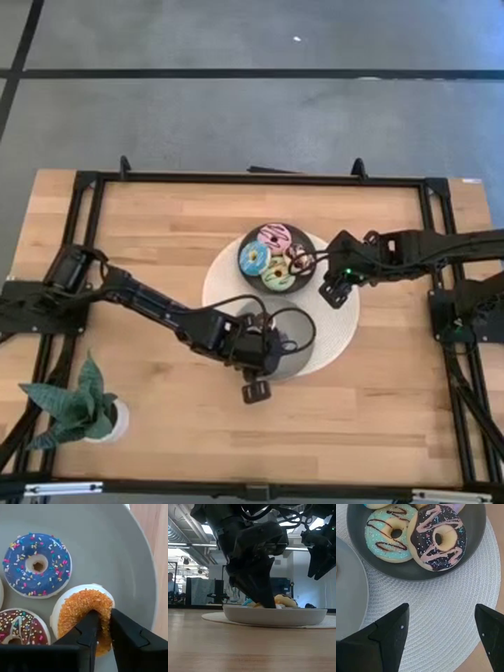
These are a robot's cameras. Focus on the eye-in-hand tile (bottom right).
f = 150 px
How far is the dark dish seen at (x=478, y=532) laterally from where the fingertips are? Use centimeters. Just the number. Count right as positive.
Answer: +6.0
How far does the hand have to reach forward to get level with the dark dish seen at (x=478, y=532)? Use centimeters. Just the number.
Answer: 13.6
